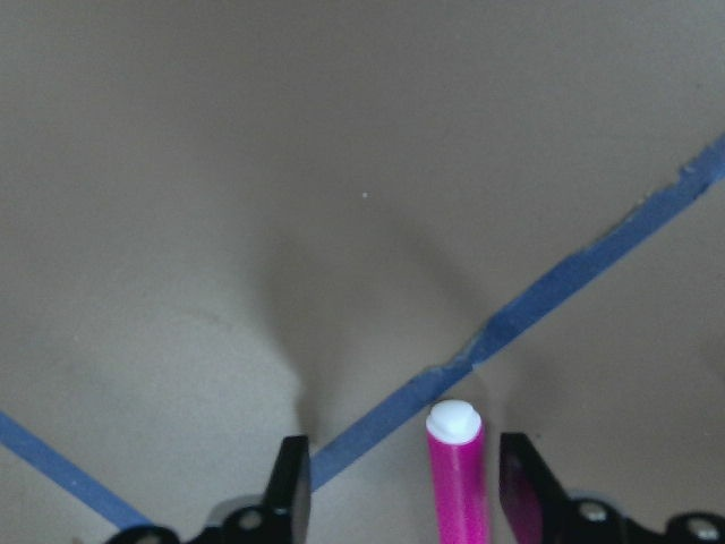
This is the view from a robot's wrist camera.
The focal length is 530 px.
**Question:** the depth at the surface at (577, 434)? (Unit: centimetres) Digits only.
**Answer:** 15.7

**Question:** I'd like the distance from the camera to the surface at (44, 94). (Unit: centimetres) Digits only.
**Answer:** 12.4

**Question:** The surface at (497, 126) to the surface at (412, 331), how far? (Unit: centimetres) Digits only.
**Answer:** 5.8

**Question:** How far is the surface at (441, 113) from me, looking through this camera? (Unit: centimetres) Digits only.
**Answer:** 12.6

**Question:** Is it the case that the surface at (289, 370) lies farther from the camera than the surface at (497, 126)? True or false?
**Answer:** True

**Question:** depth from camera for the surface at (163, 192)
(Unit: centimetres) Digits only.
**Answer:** 13.2

